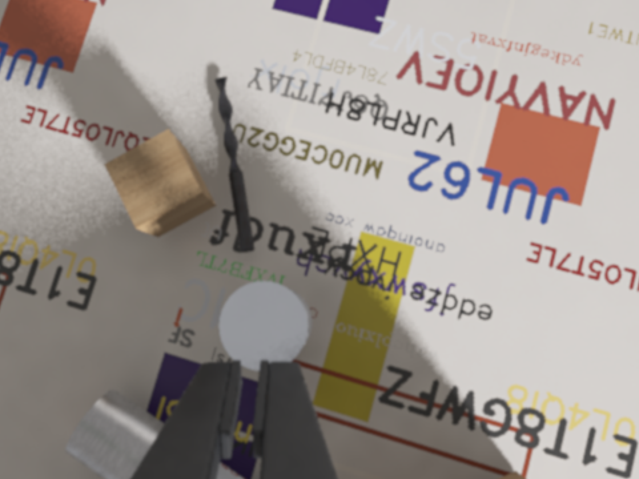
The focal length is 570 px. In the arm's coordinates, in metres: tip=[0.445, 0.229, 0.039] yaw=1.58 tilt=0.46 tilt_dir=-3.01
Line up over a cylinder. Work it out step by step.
Cylinder: at (264, 323)
Spot straight below the gripper: (258, 365)
Gap right in the picture ≈ 0.001 m
Gap up in the picture ≈ 0.010 m
Picture right, in the arm's axes = (cos(yaw), sin(yaw)) = (cos(1.58), sin(1.58)) = (-0.009, 1.000)
Picture up, in the arm's axes = (-sin(yaw), cos(yaw)) = (-1.000, -0.009)
Move = gap right × picture right + gap up × picture up = 0.001 × (-0.009, 1.000) + 0.010 × (-1.000, -0.009) = (-0.010, 0.001) m
Goal = tip + move = (0.445, 0.229) + (-0.010, 0.001) = (0.435, 0.230) m
Distance to move = √((-0.010)² + 0.001²) = 0.010 m
Lined up before moving (within 0.02 m)? 0.010 < 0.02, so yes
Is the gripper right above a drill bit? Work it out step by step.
Drill bit: at (234, 172)
Spot straight below the gripper: (258, 365)
Gap right in the picture ≈ -0.012 m
Gap up in the picture ≈ 0.056 m
Picture right, in the arm's axes = (cos(yaw), sin(yaw)) = (cos(1.58), sin(1.58)) = (-0.009, 1.000)
Picture up, in the arm's axes = (-sin(yaw), cos(yaw)) = (-1.000, -0.009)
Move = gap right × picture right + gap up × picture up = -0.012 × (-0.009, 1.000) + 0.056 × (-1.000, -0.009) = (-0.056, -0.013) m
Goal = tip + move = (0.445, 0.229) + (-0.056, -0.013) = (0.389, 0.216) m
Distance to move = √((-0.056)² + (-0.013)²) = 0.057 m
Lined up (within 0.02 m)? 0.057 ≥ 0.02, so no
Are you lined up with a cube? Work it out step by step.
Cube: at (160, 185)
Spot straight below the gripper: (258, 365)
Gap right in the picture ≈ -0.031 m
Gap up in the picture ≈ 0.048 m
Picture right, in the arm's axes = (cos(yaw), sin(yaw)) = (cos(1.58), sin(1.58)) = (-0.009, 1.000)
Picture up, in the arm's axes = (-sin(yaw), cos(yaw)) = (-1.000, -0.009)
Move = gap right × picture right + gap up × picture up = -0.031 × (-0.009, 1.000) + 0.048 × (-1.000, -0.009) = (-0.048, -0.031) m
Goal = tip + move = (0.445, 0.229) + (-0.048, -0.031) = (0.397, 0.198) m
Distance to move = √((-0.048)² + (-0.031)²) = 0.057 m
Lined up (within 0.02 m)? 0.057 ≥ 0.02, so no
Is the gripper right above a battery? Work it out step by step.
Battery: at (125, 443)
Spot straight below the gripper: (258, 365)
Gap right in the picture ≈ -0.038 m
Gap up in the picture ≈ -0.023 m
Picture right, in the arm's axes = (cos(yaw), sin(yaw)) = (cos(1.58), sin(1.58)) = (-0.009, 1.000)
Picture up, in the arm's axes = (-sin(yaw), cos(yaw)) = (-1.000, -0.009)
Move = gap right × picture right + gap up × picture up = -0.038 × (-0.009, 1.000) + (-0.023) × (-1.000, -0.009) = (0.023, -0.038) m
Goal = tip + move = (0.445, 0.229) + (0.023, -0.038) = (0.468, 0.191) m
Distance to move = √(0.023² + (-0.038)²) = 0.044 m
Lined up (within 0.02 m)? 0.044 ≥ 0.02, so no
